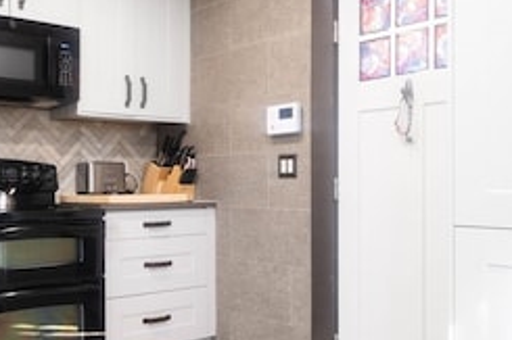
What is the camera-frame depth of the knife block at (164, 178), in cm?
370.3
